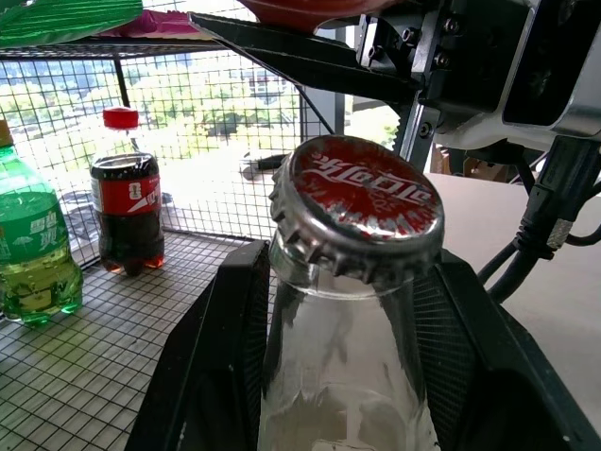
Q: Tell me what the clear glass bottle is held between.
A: The black gripper fingers
Q: What is the direct line distance between the cap near (362,202) and point (575,80)?
A: About 7.9 cm.
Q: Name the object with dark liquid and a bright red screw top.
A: A bottle of cola
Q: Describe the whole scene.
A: A black gripper holds a clear glass bottle with a red and silver crown cap in the foreground. Behind it, a green bottle and a bottle of dark soda stand on a wire mesh shelf, with shiny green and pink packages above them. Robot hardware and cables are at the upper right, and bright greenery shows through the mesh at the back.
